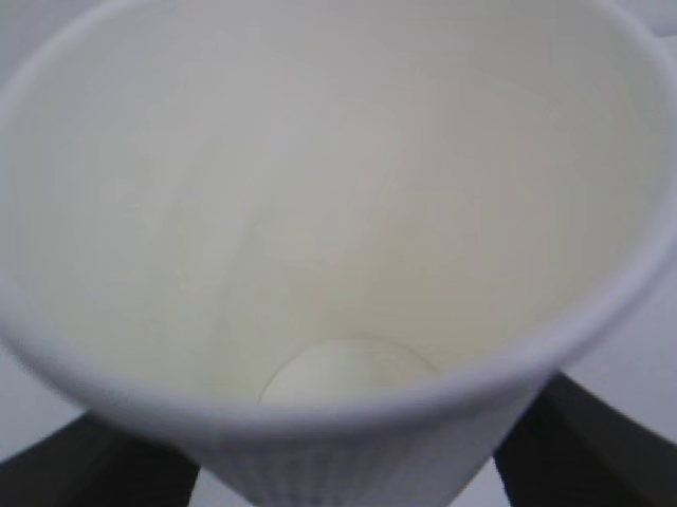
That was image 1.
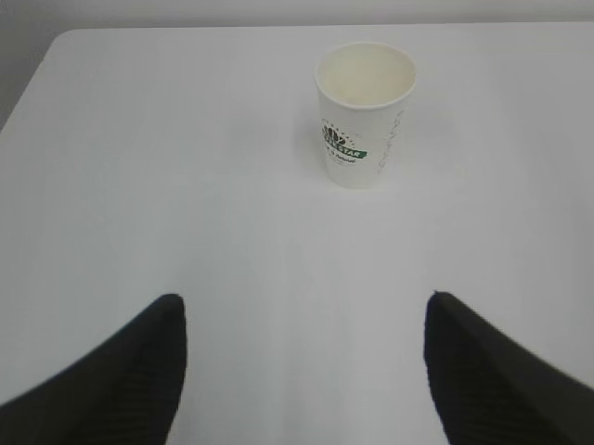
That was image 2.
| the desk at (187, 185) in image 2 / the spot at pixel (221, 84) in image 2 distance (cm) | 16 |
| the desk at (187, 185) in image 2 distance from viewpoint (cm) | 45 |
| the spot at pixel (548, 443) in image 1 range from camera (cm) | 8 |
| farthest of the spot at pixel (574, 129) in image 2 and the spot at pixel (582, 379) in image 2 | spot at pixel (574, 129) in image 2 |
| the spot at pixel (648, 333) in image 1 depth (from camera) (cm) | 26 |
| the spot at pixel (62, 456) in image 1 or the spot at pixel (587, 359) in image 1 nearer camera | spot at pixel (62, 456) in image 1 |
